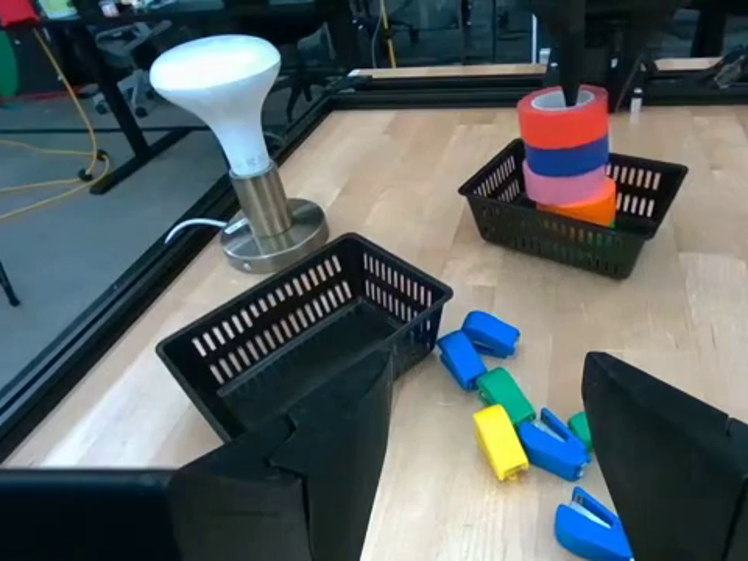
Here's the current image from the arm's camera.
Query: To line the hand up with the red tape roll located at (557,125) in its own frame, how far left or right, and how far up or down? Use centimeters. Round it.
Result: 7 cm to the right and 4 cm up.
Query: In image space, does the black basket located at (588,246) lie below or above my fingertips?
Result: Above.
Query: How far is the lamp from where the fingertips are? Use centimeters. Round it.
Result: About 35 cm.
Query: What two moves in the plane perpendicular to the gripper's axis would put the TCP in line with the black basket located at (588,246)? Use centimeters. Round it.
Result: 10 cm to the right and 5 cm down.
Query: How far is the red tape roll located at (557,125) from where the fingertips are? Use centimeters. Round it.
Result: About 28 cm.
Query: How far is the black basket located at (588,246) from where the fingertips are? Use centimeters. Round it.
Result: About 30 cm.
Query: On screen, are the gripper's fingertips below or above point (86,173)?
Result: Below.
